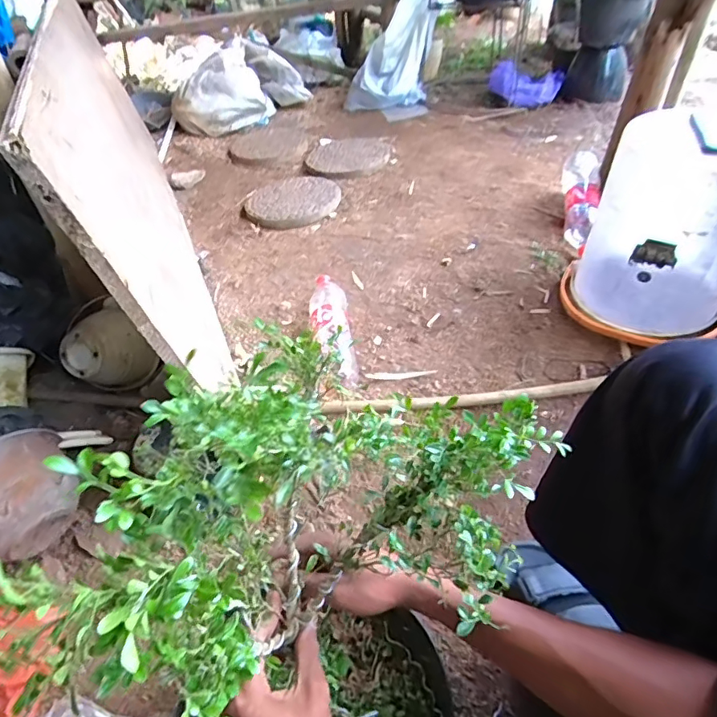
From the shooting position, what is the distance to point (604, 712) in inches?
14.46

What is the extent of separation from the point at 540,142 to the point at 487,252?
2.603ft

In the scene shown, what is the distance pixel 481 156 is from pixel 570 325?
0.835 metres

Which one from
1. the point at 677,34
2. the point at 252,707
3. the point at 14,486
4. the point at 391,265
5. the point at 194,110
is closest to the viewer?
the point at 252,707

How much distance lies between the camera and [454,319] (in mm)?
1146

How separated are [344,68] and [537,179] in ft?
4.416

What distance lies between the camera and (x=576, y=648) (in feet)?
1.261

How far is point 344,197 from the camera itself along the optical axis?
61.81 inches

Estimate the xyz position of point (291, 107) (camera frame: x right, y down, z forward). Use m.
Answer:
(-0.310, -1.156, 2.286)

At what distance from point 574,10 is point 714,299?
149.5cm

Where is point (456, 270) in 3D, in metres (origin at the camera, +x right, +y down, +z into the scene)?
(0.241, -0.218, 1.235)

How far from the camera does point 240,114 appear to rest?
2.114 metres

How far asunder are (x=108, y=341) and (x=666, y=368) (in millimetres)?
950

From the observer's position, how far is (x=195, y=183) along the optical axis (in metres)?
1.822

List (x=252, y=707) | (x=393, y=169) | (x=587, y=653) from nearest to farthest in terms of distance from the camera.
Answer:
(x=252, y=707) → (x=587, y=653) → (x=393, y=169)

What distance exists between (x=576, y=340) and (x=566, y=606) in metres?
0.580

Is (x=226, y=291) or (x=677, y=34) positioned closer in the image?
(x=677, y=34)

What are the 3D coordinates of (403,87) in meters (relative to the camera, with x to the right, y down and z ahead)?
(0.197, -1.191, 2.192)

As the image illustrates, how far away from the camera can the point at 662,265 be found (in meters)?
0.918

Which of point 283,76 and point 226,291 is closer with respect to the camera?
point 226,291

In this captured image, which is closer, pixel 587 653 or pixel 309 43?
pixel 587 653

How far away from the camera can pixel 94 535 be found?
82.3 cm

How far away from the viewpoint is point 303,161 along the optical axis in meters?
1.849
